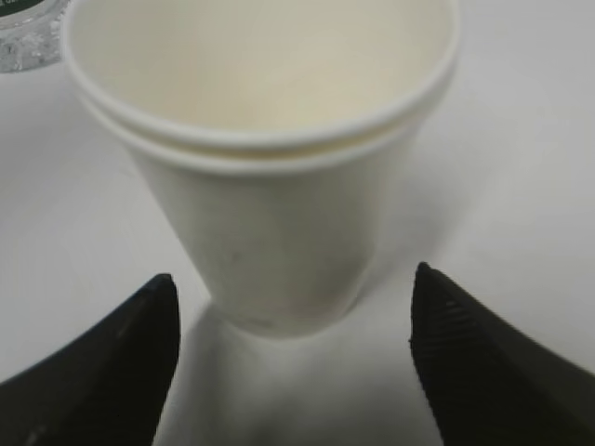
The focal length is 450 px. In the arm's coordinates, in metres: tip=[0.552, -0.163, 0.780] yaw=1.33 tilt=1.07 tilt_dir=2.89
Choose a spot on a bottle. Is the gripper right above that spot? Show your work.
Bottle: pixel (30, 22)
Spot straight below the gripper: (292, 343)
Gap right in the image ≈ -0.145 m
Gap up in the image ≈ 0.189 m
Image right, in the arm's axes = (cos(yaw), sin(yaw)) = (cos(1.33), sin(1.33)) = (0.238, 0.971)
Image up, in the arm's axes = (-sin(yaw), cos(yaw)) = (-0.971, 0.238)
Move = gap right × image right + gap up × image up = -0.145 × (0.238, 0.971) + 0.189 × (-0.971, 0.238) = (-0.218, -0.096) m
Goal = tip + move = (0.552, -0.163) + (-0.218, -0.096) = (0.334, -0.259) m
Distance to move = √((-0.218)² + (-0.096)²) = 0.238 m
Lined up (within 0.02 m)? 0.238 ≥ 0.02, so no
